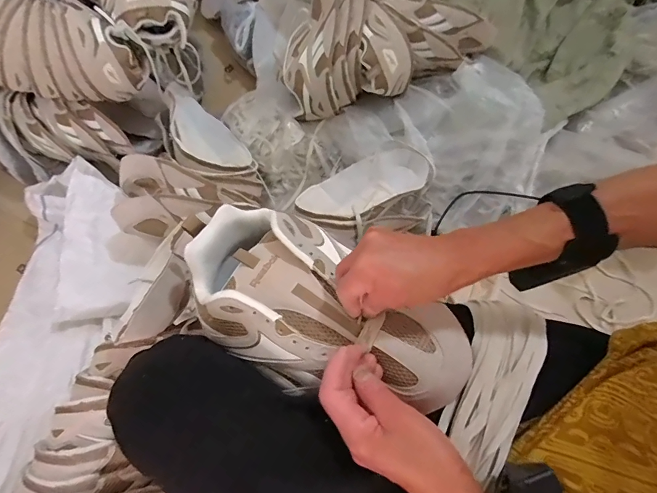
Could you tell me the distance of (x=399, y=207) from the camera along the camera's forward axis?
0.757m

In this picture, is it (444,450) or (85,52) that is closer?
(444,450)

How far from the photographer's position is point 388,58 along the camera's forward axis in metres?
0.689

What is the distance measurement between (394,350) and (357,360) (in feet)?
0.108

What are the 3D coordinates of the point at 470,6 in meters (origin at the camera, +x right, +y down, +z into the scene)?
(0.313, -0.528, 0.835)

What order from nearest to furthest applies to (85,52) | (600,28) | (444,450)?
(444,450)
(85,52)
(600,28)

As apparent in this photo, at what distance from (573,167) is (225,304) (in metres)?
0.679

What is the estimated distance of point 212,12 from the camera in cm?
93.2

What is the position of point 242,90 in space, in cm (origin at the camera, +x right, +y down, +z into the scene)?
(-21.1, -38.4, 93.2)

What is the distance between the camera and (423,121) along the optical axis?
74.2cm

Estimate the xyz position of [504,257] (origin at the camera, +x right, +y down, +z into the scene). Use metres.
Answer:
(0.128, 0.008, 0.276)

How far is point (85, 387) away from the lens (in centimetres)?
46.1

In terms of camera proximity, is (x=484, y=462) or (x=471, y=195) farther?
(x=471, y=195)

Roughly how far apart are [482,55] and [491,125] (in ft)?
0.625

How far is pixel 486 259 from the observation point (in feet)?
0.911

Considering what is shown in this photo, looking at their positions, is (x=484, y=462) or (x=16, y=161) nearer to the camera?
(x=484, y=462)

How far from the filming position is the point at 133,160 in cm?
63.9

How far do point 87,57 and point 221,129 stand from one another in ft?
0.821

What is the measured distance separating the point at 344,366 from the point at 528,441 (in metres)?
0.157

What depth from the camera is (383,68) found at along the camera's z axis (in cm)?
68.8

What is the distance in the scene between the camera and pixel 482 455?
0.970ft

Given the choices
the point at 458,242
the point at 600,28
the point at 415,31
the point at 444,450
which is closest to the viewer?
the point at 444,450

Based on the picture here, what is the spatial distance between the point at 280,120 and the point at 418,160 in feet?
0.974
